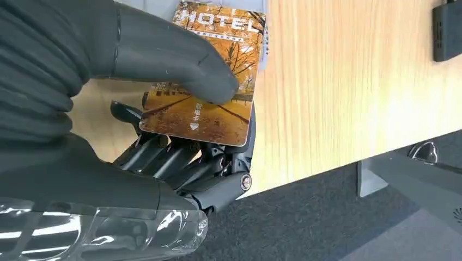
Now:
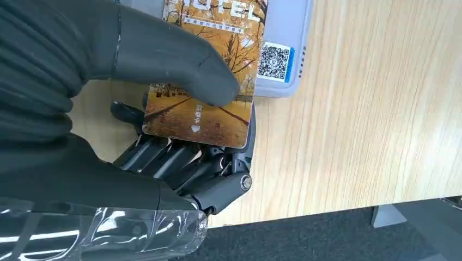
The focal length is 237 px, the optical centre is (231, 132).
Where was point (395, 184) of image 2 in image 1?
[367, 139]
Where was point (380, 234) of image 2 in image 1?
[367, 203]
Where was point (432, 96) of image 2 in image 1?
[382, 57]
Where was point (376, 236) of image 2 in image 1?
[364, 205]
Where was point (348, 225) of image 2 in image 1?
[337, 200]
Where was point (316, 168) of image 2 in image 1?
[297, 136]
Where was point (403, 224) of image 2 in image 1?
[385, 190]
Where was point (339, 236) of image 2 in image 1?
[331, 212]
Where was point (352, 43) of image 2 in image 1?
[307, 20]
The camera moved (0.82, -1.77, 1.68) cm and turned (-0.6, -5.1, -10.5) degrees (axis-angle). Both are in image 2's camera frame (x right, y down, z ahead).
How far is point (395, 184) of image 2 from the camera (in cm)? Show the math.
Match in image 1: (367, 139)
Lens distortion: small
Without the rotation = (367, 139) rotated by (0.6, 5.1, 10.5) degrees = (393, 165)
Disparity in y = 165 - 184 = -19 px
Pixels from centre = 165 - 132 = 33 px
Depth = (focal length * move down - pixels from centre * move ahead) / disparity = (237 * (-1.77) - 33 * 1.68) / (-19) = (-419.49 - 55.44) / (-19) = -474.93 / (-19) = 25.0 cm
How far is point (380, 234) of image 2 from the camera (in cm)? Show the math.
Match in image 1: (367, 203)
Lens distortion: small
Without the rotation = (367, 203) rotated by (0.6, 5.1, 10.5) degrees = (380, 231)
Disparity in y = 231 - 234 = -3 px, too small to triangulate
Depth ~ 141.6 cm
